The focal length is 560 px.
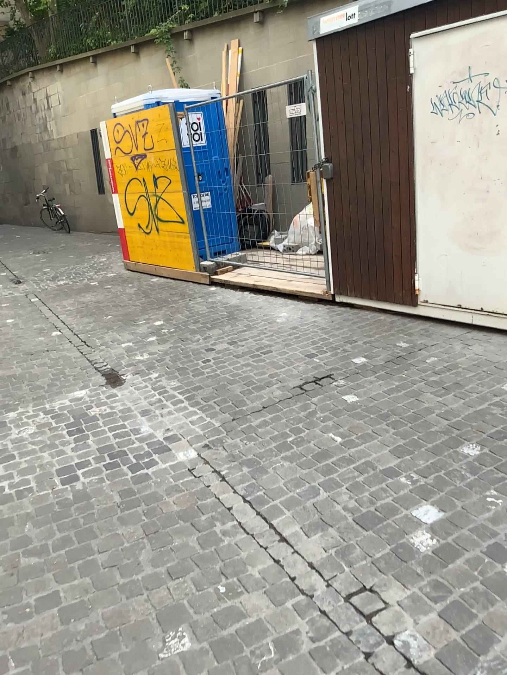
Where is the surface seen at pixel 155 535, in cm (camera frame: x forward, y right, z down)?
(242, -42, 88)

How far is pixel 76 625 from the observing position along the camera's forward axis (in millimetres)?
1977

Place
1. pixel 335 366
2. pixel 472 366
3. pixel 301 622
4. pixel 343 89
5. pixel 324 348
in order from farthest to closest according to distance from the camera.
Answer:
pixel 343 89 > pixel 324 348 > pixel 335 366 > pixel 472 366 > pixel 301 622

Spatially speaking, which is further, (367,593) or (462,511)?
(462,511)

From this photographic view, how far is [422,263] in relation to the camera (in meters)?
4.55

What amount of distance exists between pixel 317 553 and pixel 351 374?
177 cm

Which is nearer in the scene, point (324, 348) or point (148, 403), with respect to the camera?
point (148, 403)

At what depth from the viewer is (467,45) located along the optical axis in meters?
3.77

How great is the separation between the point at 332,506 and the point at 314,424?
766 mm

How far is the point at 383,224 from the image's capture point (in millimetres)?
4730

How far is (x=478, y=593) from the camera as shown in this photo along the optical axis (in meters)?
1.95

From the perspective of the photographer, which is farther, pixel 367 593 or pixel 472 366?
pixel 472 366

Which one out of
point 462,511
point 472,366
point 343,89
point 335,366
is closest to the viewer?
point 462,511

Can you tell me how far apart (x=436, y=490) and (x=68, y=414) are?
2.34 m

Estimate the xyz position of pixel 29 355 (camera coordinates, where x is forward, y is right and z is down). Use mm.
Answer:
(4836, -1918, 223)

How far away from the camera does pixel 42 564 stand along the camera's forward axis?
90.4 inches

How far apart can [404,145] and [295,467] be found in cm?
278

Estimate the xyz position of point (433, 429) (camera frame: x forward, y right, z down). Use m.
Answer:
(3.00, 0.96, 0.53)

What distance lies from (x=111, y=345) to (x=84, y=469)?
2084mm

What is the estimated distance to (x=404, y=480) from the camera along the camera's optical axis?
2.61 m

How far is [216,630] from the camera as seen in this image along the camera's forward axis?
190 centimetres

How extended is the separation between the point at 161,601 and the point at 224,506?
1.95 feet

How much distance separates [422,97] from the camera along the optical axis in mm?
4113
